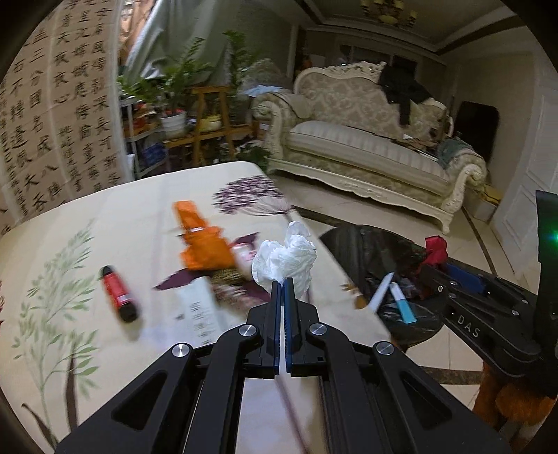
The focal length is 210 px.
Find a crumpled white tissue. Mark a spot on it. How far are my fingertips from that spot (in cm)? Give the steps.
Where the fingertips would meet: at (281, 290), depth ≈ 13.1 cm
Crumpled white tissue: at (284, 257), depth ≈ 12.4 cm
Ahead = object depth - fingertip depth = 12.4 - 13.1 = -0.7 cm
Right of the fingertips ≈ 0.2 cm
Down from the fingertips ≈ -2.2 cm
Distance = √(ahead² + right² + down²) = √((-0.7)² + 0.2² + (-2.2)²) = 2.3 cm
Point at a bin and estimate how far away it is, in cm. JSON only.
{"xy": [366, 244], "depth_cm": 41.4}
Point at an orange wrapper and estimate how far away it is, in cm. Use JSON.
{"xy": [202, 241], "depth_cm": 17.9}
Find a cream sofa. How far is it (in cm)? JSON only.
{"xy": [377, 140], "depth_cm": 133.7}
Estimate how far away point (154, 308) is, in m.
0.166
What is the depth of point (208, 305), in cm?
16.4
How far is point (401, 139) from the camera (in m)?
1.485
